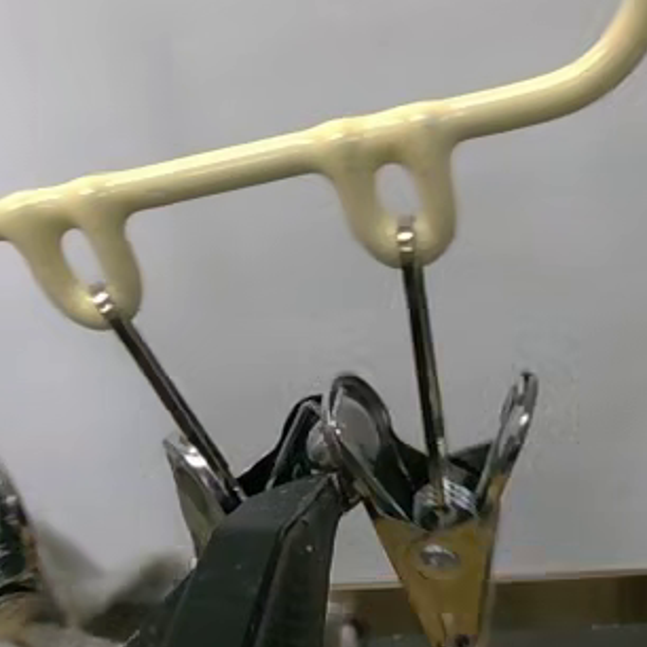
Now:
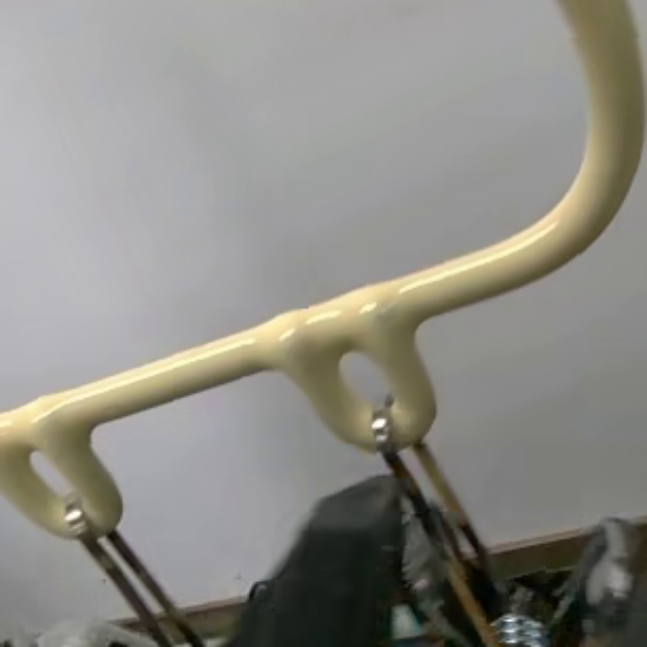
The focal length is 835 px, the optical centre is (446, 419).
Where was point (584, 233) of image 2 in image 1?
moved
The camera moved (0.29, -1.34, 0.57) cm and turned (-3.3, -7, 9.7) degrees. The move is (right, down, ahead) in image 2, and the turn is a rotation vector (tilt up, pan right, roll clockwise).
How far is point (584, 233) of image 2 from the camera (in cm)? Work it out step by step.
Same point in image 1: it moved, so can't triangulate
Estimated depth ≈ 13.1 cm
